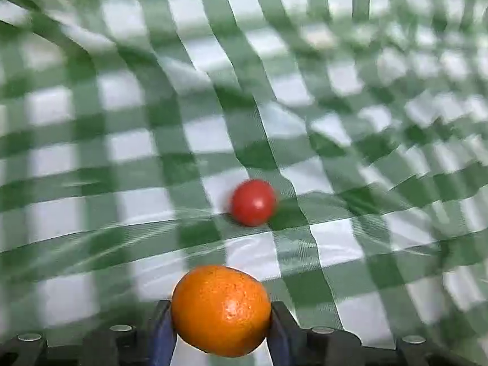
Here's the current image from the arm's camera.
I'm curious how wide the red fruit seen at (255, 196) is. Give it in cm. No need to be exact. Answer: 3 centimetres.
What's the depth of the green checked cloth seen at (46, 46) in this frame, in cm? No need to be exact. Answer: 32 centimetres.
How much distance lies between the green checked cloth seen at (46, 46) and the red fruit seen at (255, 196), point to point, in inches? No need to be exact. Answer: 9 inches.
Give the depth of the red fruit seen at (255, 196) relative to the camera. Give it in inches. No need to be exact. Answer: 11 inches.
